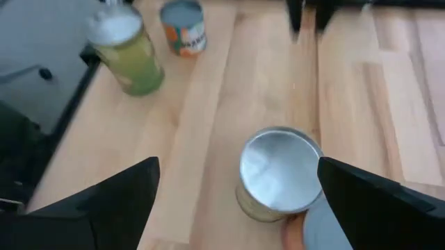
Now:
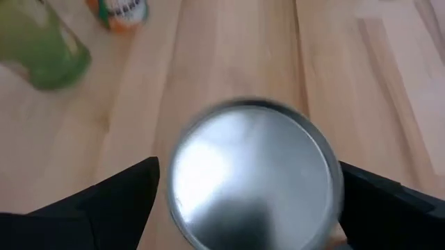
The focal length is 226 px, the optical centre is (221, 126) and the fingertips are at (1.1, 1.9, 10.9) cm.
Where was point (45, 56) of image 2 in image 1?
[144, 74]
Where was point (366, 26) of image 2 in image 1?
[369, 69]
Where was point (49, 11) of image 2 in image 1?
[151, 46]
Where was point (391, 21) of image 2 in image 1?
[388, 67]
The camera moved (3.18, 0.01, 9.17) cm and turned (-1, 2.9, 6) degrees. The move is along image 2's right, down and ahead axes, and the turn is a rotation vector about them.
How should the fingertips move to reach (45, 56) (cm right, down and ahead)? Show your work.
In image 1: (144, 74)
Lens distortion: small
Corrected for the turn = (144, 74) rotated by (1, -2.9, -6) degrees = (125, 78)
Shift in x = 125 − 45 = 80 px
Pixels from centre = 125 − 221 = -96 px
Depth = (focal length × move right − pixels from centre × move ahead) ÷ shift = (226 × 3.18 − (-96) × 9.17) ÷ 80 = (718.68 − (-880.32)) ÷ 80 = 1599 ÷ 80 = 20.0 cm
Right of the camera ≈ -15.8 cm
Down from the camera ≈ -6.3 cm
From the fingertips = (right, down, depth) − fingertips = (-15.8, -6.3, 20.0) − (1.1, 1.9, 10.9) = (-16.9, -8.2, 9.1) cm
Between the fingers? no
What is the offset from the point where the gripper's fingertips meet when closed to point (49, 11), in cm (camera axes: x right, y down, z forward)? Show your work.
In image 1: (151, 46)
Lens distortion: small
Corrected for the turn = (151, 46) rotated by (1, -2.9, -6) degrees = (129, 49)
Shift in x = 129 − 49 = 80 px
Pixels from centre = 129 − 221 = -92 px
Depth = (focal length × move right − pixels from centre × move ahead) ÷ shift = (226 × 3.18 − (-92) × 9.17) ÷ 80 = (718.68 − (-843.64)) ÷ 80 = 1562.32 ÷ 80 = 19.5 cm
Right of the camera ≈ -15.1 cm
Down from the camera ≈ -10.1 cm
From the fingertips = (right, down, depth) − fingertips = (-15.1, -10.1, 19.5) − (1.1, 1.9, 10.9) = (-16.2, -12.0, 8.6) cm
Between the fingers? no
